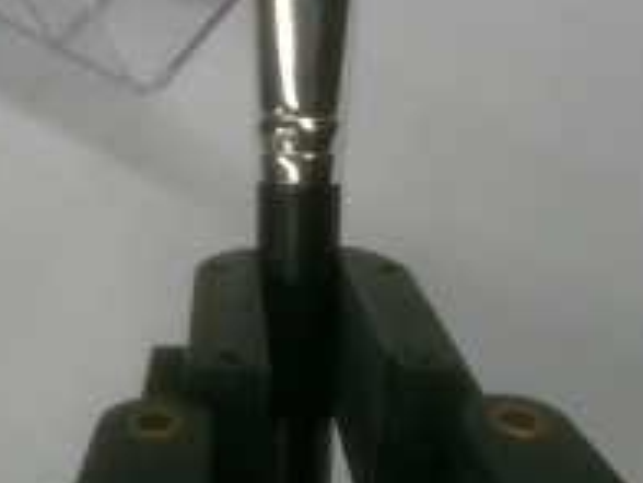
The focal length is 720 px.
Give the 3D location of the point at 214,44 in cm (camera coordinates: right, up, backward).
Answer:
(-3.4, 6.1, -22.1)

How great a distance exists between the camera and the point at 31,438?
0.568 feet

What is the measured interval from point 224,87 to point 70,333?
0.085 meters

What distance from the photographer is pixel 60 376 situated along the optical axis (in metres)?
0.180

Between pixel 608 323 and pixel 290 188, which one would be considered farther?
pixel 608 323

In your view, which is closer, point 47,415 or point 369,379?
point 369,379

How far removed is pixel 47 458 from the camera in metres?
0.170

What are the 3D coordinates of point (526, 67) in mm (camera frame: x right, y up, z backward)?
(55, 47, -203)

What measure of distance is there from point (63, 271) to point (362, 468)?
0.454 feet

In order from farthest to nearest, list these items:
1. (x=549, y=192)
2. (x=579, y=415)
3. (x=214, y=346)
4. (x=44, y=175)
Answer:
1. (x=44, y=175)
2. (x=549, y=192)
3. (x=579, y=415)
4. (x=214, y=346)

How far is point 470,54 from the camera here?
0.208 m

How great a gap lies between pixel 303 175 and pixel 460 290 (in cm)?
10.3

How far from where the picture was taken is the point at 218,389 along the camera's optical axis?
0.070 m

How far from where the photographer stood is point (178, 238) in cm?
19.3

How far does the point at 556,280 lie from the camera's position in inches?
6.94

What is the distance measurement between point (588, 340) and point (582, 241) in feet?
0.081

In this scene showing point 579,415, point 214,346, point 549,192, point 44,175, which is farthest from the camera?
point 44,175

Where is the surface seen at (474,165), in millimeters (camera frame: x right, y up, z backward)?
(39, 19, -192)

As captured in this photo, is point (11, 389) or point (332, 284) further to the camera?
point (11, 389)

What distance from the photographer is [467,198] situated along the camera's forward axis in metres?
0.188

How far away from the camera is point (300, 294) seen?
88mm

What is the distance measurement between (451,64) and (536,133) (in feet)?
0.104
